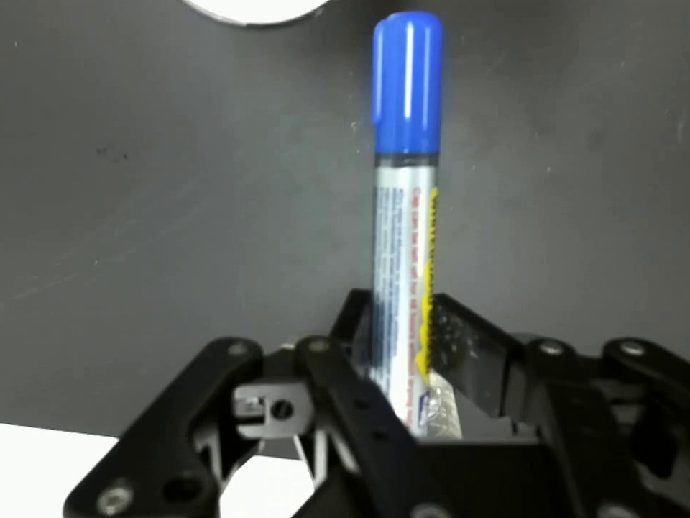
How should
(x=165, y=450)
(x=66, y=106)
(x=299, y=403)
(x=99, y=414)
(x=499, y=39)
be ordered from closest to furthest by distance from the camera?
1. (x=165, y=450)
2. (x=299, y=403)
3. (x=499, y=39)
4. (x=66, y=106)
5. (x=99, y=414)

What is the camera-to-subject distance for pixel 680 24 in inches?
10.24

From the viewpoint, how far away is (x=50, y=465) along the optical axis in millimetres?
498

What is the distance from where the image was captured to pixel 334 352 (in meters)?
0.120

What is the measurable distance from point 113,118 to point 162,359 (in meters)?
0.192

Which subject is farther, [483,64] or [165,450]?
[483,64]

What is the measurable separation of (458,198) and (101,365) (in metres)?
0.307

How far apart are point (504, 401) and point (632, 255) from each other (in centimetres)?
26.6

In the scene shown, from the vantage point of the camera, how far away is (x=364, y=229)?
0.330 metres

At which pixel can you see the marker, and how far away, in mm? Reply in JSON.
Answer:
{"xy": [405, 215], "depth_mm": 150}

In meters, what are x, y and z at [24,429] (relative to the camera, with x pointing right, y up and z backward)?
(-0.299, -0.160, -0.471)

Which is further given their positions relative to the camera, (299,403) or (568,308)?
(568,308)

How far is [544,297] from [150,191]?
0.854 feet

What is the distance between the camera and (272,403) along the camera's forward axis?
108 millimetres

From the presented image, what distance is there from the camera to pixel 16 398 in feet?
1.464

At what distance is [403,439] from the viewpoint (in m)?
0.088

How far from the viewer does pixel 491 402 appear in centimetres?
10.9

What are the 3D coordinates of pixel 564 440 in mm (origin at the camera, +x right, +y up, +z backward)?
(36, -30, -89)
